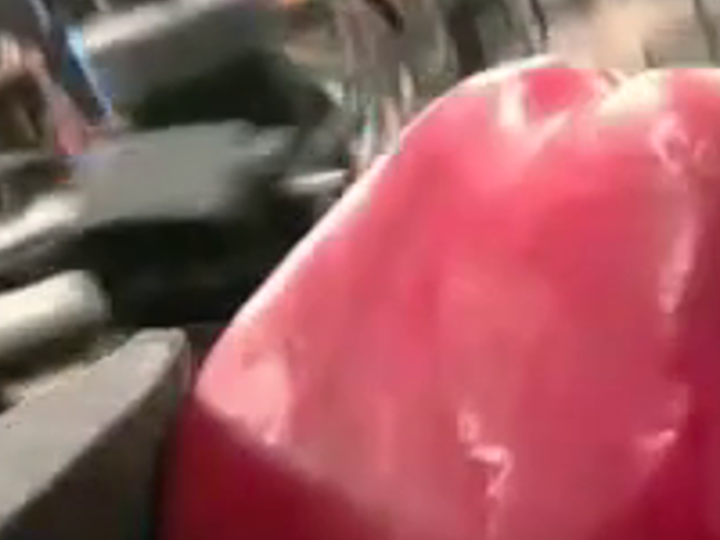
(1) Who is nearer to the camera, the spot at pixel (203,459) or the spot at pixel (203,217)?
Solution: spot at pixel (203,459)
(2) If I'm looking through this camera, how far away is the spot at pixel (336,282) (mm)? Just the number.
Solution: 95
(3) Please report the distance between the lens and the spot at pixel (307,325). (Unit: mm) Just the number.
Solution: 95
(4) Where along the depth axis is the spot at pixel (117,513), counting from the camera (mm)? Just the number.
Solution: 88
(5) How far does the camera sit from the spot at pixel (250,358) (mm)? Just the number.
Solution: 97
